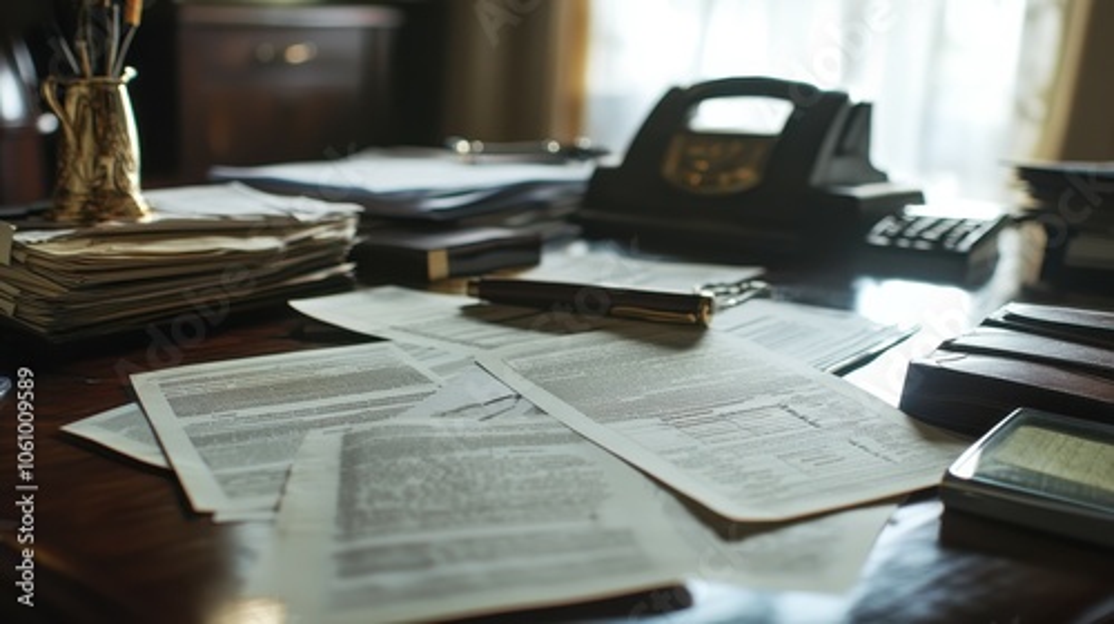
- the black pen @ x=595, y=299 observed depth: 1083 mm
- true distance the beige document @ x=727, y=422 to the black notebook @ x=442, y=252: 340 mm
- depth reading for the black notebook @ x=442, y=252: 1182 mm
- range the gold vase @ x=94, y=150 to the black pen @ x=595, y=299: 320 mm
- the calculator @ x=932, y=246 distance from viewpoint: 1266 mm
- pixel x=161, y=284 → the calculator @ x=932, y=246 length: 559 mm
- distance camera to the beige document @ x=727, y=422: 902 mm
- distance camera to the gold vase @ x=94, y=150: 1065 mm
